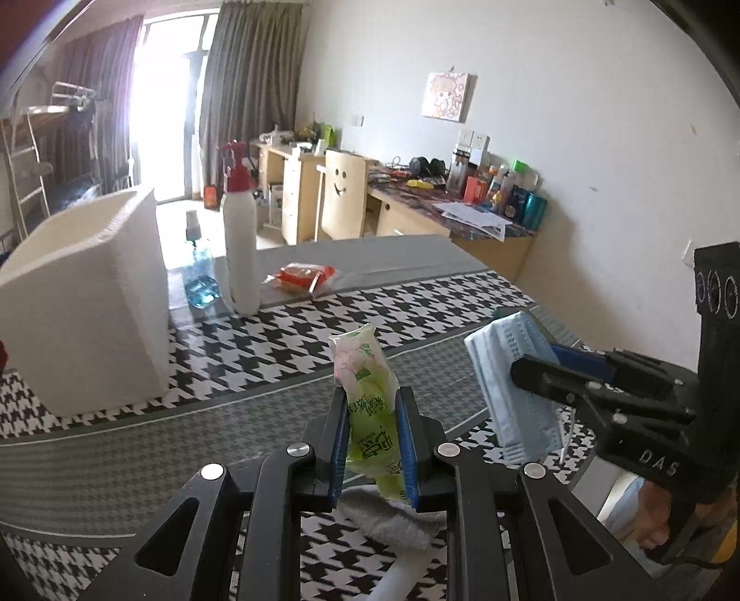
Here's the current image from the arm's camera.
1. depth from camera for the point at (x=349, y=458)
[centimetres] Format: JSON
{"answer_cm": 11.4}
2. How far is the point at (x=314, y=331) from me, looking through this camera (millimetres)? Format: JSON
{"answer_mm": 327}
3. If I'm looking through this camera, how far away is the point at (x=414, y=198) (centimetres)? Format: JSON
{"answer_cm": 93.3}
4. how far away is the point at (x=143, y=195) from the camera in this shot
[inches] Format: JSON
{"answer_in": 7.5}
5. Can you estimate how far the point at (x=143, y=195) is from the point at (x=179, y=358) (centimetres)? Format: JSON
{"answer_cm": 17.6}
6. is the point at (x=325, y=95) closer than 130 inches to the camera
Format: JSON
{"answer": true}
